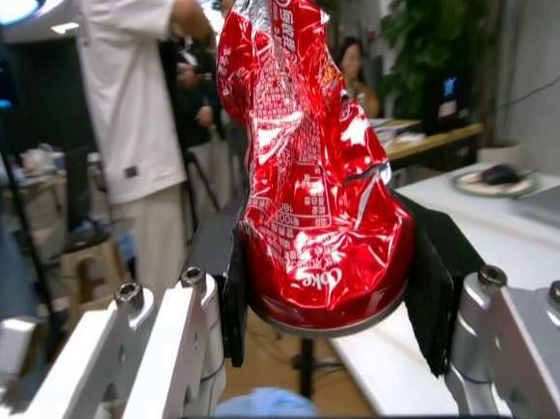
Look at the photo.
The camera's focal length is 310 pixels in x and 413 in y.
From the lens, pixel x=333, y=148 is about 11.2 cm away.
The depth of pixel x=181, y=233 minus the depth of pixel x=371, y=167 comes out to 113.7 cm.
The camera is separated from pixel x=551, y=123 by 219.5 cm.
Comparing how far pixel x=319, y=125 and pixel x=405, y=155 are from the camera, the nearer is pixel x=319, y=125.
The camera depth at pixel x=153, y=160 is 112.4 cm.
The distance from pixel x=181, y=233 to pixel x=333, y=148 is 121.0 cm.
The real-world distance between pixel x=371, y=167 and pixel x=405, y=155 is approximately 155.7 cm.
